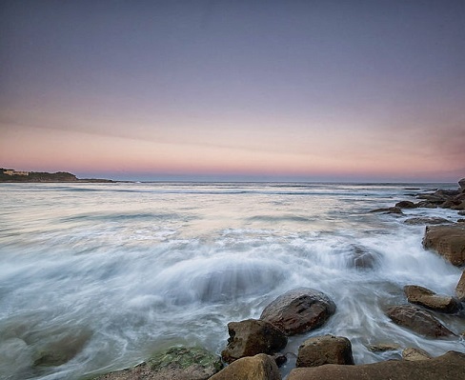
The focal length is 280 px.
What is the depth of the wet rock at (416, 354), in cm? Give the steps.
Edge pixels: (401, 355), (431, 355)
Real span ≈ 32.0 cm
Span in the image = 431 - 401 = 30 px
Distance = focal length * real span / span in the image = 280 * 32.0 / 30 = 298.7 cm
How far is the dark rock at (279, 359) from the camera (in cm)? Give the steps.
Edge pixels: (271, 354), (280, 367)
Real span ≈ 17.9 cm
Span in the image = sqrt((280 - 271)^2 + (367 - 354)^2) = 16 px
Distance = focal length * real span / span in the image = 280 * 17.9 / 16 = 313.2 cm
